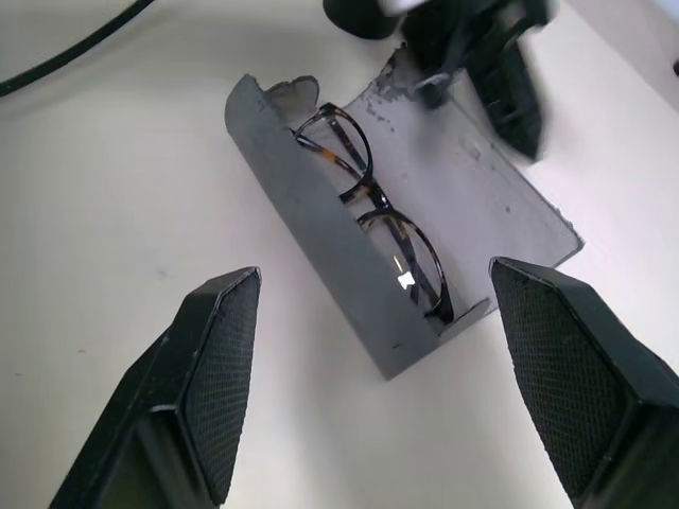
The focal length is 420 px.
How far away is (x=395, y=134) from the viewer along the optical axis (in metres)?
0.25

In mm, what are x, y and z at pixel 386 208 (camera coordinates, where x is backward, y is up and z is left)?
(-227, 24, -28)

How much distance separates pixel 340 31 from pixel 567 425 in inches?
11.93

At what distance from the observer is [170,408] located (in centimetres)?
5.7

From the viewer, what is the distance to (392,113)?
0.25 metres

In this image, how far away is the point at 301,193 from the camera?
184 millimetres

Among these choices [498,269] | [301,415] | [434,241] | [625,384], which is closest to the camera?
[625,384]

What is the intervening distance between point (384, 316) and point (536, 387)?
0.286 ft

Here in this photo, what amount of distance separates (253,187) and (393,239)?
0.252 ft

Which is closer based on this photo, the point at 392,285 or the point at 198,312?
the point at 198,312

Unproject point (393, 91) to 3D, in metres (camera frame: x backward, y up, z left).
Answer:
(-0.247, 0.095, -0.034)

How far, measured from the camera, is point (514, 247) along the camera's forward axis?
225 mm

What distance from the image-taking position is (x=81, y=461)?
0.05 m

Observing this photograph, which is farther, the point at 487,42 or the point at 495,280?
the point at 487,42

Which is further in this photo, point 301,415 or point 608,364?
point 301,415

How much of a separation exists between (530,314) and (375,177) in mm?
165

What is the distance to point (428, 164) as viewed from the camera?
0.801 ft

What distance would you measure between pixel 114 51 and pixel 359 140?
0.14 m

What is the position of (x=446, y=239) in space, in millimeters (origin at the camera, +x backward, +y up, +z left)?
(-230, 8, -61)

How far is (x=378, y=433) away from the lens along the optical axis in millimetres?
165

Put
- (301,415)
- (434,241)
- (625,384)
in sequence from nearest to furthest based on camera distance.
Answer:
(625,384) → (301,415) → (434,241)

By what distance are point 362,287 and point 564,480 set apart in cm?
10.6

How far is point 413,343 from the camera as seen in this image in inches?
6.29
